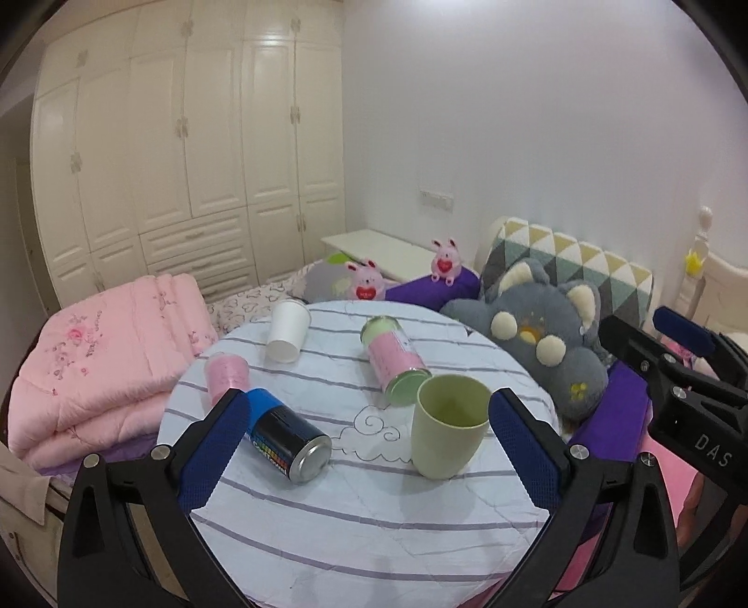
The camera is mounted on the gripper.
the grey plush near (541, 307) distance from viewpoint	773mm
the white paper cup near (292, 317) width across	58mm
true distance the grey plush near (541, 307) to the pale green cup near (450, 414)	662mm
